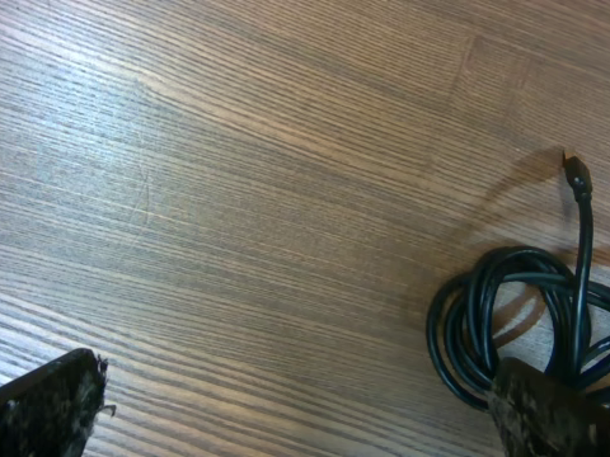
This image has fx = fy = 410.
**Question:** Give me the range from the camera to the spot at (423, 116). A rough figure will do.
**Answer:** 23 cm

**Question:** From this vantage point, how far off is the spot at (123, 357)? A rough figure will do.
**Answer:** 22 cm

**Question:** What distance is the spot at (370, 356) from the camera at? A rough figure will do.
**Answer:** 24 cm

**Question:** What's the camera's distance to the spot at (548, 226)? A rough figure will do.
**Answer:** 25 cm

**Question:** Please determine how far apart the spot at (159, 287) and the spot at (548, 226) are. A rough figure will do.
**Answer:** 23 cm

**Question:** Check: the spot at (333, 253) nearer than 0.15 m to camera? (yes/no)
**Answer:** no

